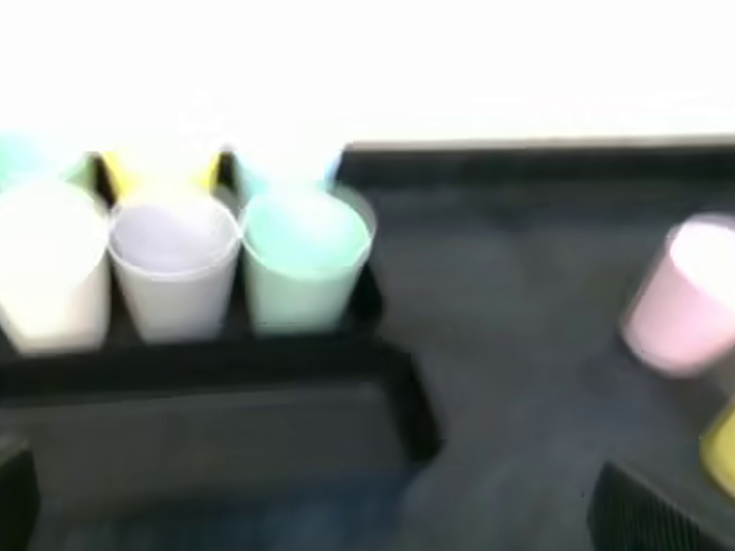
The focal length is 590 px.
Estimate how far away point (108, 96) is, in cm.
41.2
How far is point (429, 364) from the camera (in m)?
0.396
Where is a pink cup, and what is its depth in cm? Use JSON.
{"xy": [730, 278], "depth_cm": 39.5}
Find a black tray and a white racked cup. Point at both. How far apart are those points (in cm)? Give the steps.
Black tray: pixel (161, 425), depth ≈ 34.3 cm
White racked cup: pixel (33, 240), depth ≈ 33.4 cm
Gap in the image plane ≈ 13.0 cm
Depth gap = 34.3 − 33.4 = 0.9 cm
Total distance = √(gap in the image plane² + depth gap²) = √(13.0² + 0.9²) = 13.0 cm
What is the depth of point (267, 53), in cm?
41.2
